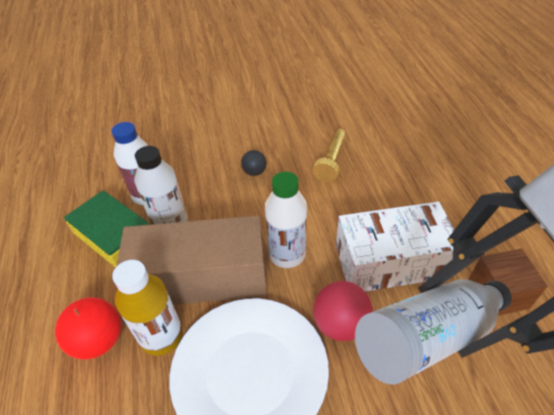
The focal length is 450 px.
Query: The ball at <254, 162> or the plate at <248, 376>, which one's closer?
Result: the plate
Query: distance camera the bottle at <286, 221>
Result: around 51 centimeters
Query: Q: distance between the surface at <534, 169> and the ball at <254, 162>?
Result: around 43 centimeters
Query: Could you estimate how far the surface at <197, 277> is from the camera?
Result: around 51 centimeters
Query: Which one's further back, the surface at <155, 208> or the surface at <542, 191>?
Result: the surface at <155, 208>
